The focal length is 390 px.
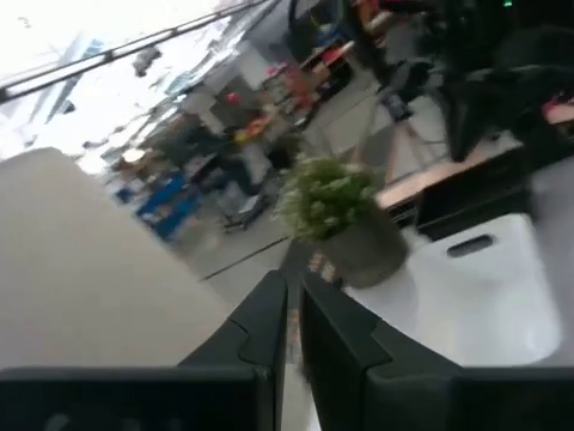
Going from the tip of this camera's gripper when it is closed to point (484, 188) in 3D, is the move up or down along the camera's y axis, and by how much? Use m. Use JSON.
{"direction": "up", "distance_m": 0.061}

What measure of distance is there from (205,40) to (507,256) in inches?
180.60

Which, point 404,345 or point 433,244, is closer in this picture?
point 404,345

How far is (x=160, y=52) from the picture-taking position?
4166mm

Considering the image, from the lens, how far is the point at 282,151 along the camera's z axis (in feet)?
14.40

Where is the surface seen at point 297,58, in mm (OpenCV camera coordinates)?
(114, -1929, 4779)

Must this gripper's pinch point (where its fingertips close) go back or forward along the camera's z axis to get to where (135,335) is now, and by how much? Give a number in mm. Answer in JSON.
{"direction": "forward", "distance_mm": 93}

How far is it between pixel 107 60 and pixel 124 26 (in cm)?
43.8

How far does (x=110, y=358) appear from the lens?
0.638 ft

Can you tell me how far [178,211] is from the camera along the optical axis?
4.33 meters

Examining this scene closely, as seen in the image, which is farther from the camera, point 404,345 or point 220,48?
point 220,48

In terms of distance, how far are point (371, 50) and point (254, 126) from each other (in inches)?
138.88

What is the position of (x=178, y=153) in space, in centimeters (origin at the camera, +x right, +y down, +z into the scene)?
(-121.8, -69.1, 426.5)

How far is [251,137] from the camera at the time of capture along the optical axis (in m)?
4.36

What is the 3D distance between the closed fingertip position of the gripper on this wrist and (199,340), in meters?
0.14

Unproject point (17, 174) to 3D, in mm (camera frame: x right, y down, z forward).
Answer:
(-140, -22, 190)

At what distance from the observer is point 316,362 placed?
0.274 ft

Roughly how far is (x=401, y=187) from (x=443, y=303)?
38.9cm

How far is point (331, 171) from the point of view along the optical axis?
591 millimetres

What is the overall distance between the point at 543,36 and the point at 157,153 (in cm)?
427.2

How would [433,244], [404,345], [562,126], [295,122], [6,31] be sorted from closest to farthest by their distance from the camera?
[404,345], [433,244], [562,126], [6,31], [295,122]

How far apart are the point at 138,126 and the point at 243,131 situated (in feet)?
3.81

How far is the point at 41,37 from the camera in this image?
343.9 cm

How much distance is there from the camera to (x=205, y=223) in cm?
443.9

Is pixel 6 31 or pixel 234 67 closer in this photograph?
pixel 6 31

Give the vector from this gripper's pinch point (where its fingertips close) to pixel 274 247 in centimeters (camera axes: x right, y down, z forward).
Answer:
(-12.1, 26.2, 336.0)

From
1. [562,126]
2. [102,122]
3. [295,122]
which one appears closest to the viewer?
[562,126]
